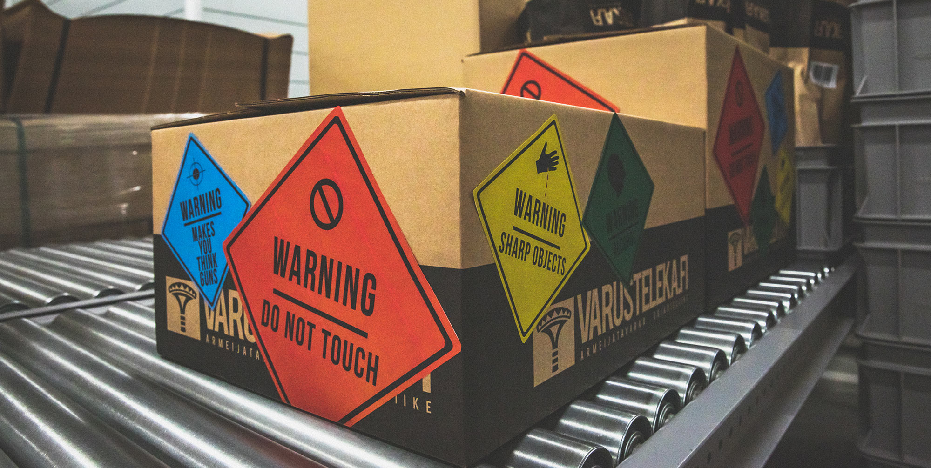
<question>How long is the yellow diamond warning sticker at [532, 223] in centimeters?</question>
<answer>17.6 centimeters.</answer>
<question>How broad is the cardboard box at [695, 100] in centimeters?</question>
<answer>35.3 centimeters.</answer>
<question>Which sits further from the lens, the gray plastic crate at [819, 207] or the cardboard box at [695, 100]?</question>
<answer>The gray plastic crate.</answer>
